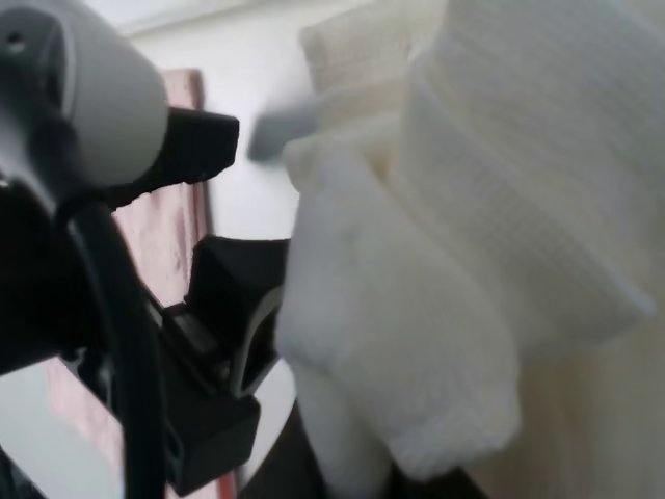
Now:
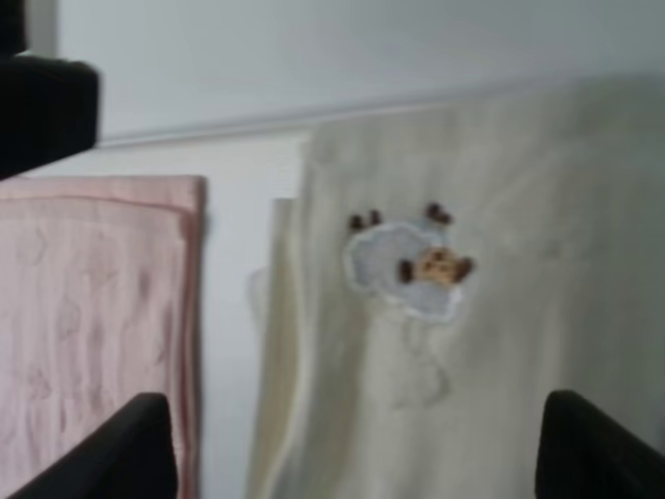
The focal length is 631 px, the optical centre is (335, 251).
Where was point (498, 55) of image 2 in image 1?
out of view
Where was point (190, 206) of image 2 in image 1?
[188, 104]
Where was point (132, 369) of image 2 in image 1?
[151, 280]
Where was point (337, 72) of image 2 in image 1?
out of view
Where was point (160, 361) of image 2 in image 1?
[175, 271]
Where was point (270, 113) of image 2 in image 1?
out of view
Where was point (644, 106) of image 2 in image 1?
out of view
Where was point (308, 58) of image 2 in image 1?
out of view
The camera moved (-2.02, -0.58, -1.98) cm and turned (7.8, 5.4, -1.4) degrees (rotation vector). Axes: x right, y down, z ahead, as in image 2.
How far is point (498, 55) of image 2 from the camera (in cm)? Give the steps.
Match in image 1: out of view, so can't triangulate
Depth ≈ 19.4 cm
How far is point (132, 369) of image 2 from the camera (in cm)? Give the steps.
Match in image 1: (151, 280)
Lens distortion: small
Corrected for the turn = (151, 280) rotated by (-7.8, -5.4, 1.4) degrees = (79, 364)
Shift in x = 79 − 132 = -53 px
Pixels from centre = 79 − 335 = -256 px
Depth = (focal length × move right − pixels from centre × move ahead) ÷ shift = (631 × (-2.02) − (-256) × (-1.98)) ÷ (-53) = (-1274.62 − 506.88) ÷ (-53) = -1781.5 ÷ (-53) = 33.6 cm
